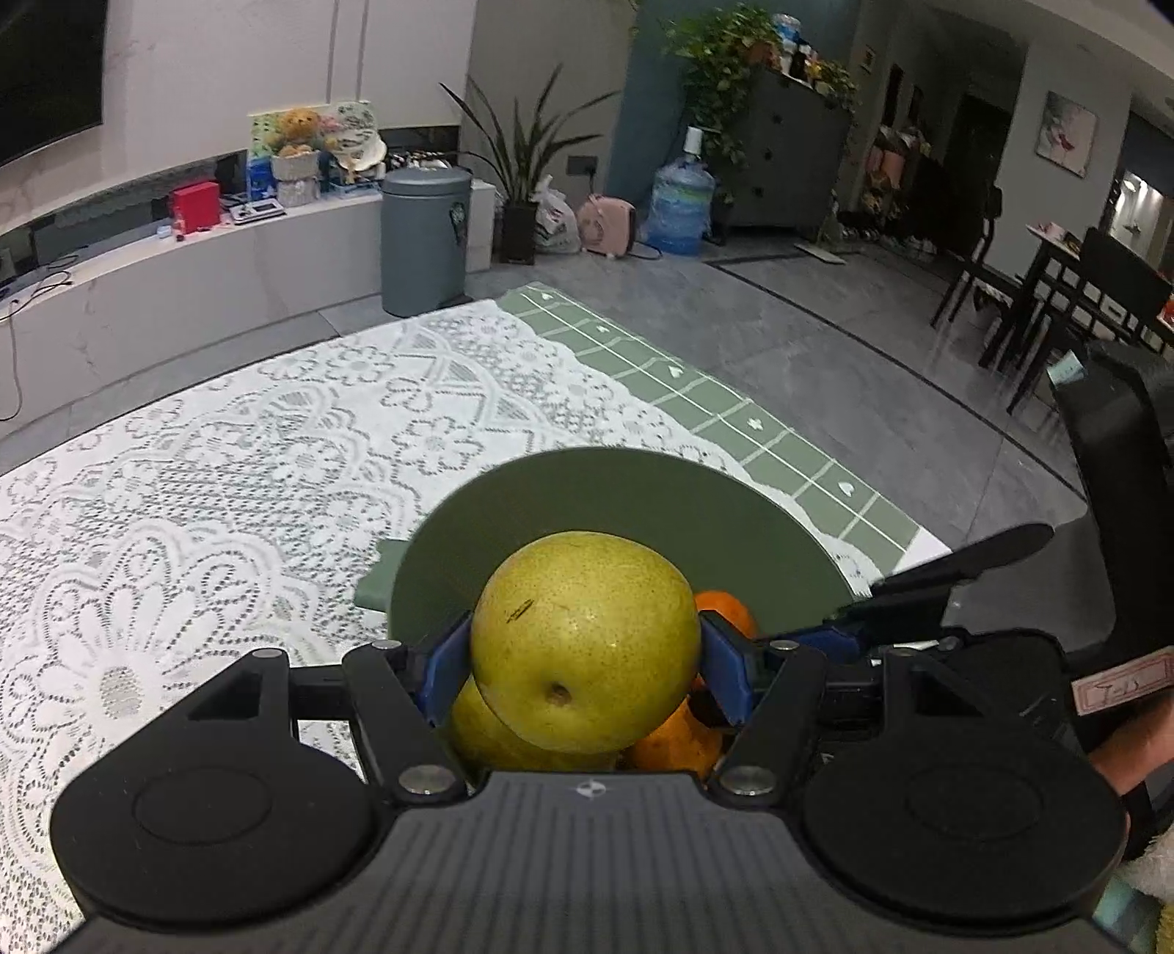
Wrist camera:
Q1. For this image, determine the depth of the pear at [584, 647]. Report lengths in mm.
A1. 114

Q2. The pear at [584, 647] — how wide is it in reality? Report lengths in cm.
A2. 5.5

